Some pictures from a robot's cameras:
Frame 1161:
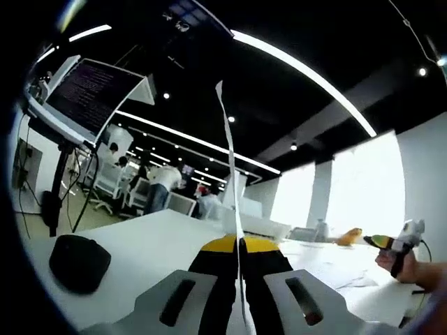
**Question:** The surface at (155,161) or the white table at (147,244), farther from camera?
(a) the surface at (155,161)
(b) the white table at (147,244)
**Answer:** a

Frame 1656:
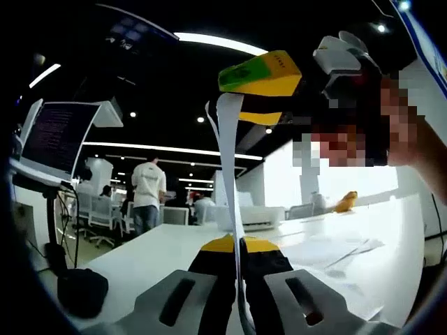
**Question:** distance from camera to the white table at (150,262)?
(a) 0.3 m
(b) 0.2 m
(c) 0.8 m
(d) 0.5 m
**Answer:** b

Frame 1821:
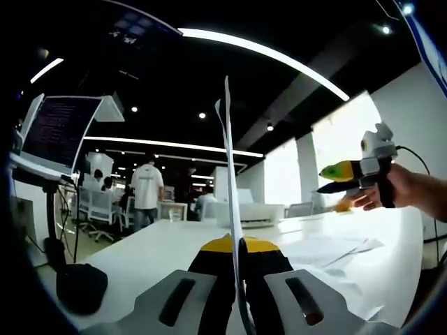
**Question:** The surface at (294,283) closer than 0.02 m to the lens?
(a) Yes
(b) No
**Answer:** b

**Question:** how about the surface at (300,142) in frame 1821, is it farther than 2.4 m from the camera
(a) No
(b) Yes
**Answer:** b

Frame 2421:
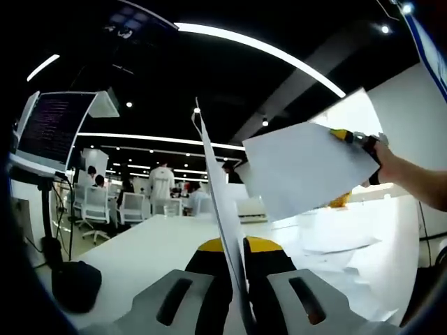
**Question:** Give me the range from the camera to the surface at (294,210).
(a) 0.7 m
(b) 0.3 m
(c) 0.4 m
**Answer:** b

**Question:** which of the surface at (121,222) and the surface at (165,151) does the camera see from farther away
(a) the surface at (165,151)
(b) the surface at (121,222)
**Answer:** a

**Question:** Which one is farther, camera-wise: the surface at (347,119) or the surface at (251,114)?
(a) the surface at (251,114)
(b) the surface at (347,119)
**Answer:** a

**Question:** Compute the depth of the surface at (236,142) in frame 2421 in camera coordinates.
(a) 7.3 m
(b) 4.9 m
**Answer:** b

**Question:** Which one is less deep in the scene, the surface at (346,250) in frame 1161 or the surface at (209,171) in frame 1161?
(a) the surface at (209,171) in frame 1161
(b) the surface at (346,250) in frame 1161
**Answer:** b

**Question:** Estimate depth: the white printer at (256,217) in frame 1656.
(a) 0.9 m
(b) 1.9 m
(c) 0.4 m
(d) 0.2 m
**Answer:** a

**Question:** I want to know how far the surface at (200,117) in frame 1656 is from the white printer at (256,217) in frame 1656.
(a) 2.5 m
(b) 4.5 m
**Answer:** a

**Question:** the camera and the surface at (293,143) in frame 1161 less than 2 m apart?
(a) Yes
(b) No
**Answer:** b

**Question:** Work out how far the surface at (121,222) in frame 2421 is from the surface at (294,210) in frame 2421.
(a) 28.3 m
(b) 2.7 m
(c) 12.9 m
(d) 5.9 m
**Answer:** b

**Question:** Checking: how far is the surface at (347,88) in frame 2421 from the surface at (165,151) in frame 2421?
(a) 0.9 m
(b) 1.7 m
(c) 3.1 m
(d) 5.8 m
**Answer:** d

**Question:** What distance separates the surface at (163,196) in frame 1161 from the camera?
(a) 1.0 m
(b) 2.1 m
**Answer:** b

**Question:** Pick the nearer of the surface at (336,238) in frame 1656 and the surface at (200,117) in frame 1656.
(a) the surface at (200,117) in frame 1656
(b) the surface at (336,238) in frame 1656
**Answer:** b

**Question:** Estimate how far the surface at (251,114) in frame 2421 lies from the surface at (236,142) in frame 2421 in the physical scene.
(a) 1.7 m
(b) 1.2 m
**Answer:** a

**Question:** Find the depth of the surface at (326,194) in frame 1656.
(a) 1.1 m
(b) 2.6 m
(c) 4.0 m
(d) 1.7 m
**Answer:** b

